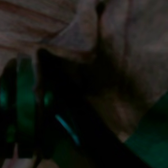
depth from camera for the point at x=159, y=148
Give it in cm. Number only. 12.8
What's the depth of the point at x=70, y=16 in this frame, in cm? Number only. 10.5
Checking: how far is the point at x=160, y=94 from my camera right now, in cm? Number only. 11.4
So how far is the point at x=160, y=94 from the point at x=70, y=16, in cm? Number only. 5.4
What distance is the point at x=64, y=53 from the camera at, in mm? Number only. 109
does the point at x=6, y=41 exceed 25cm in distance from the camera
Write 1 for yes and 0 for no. 0
